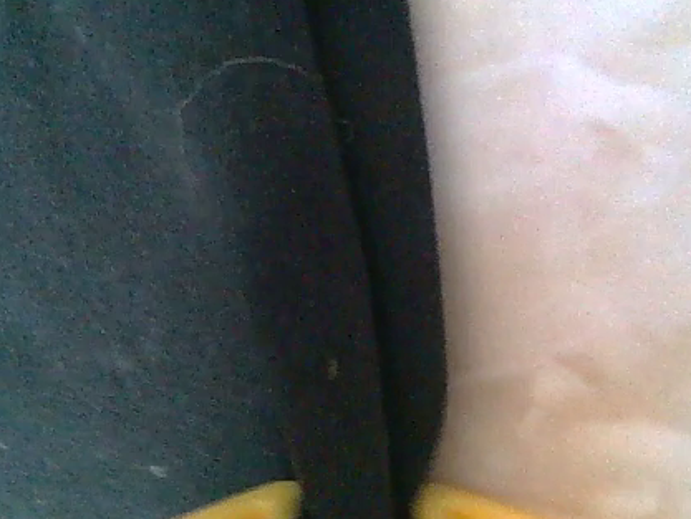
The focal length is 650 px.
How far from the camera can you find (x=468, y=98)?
0.225 ft

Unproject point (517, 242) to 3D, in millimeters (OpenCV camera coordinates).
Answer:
(19, -2, 72)

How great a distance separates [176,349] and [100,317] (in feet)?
0.057

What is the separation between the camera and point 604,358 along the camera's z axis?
71 millimetres

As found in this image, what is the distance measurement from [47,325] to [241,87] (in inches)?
2.66

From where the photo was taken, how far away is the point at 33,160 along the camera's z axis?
11.0cm

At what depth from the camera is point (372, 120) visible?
7.2cm

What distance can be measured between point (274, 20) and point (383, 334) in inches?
1.48

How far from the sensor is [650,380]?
0.228 ft

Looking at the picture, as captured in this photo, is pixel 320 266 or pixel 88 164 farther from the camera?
pixel 88 164

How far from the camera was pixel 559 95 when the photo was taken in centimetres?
6.5

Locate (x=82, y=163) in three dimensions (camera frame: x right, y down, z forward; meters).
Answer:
(-0.042, -0.015, 0.103)

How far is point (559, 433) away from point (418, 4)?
0.051 m

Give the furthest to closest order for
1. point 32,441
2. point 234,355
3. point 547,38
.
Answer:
point 32,441
point 234,355
point 547,38

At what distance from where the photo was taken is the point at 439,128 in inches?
2.79

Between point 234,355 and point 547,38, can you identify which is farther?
point 234,355

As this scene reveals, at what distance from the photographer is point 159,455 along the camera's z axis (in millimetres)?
110

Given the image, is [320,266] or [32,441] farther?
[32,441]

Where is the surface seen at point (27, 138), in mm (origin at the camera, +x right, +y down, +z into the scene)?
(-53, -20, 110)

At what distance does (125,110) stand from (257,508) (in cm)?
5.8

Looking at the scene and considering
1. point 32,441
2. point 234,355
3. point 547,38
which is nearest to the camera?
point 547,38

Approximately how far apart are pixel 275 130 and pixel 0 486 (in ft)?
0.378

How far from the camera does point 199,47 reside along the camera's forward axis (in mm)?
79
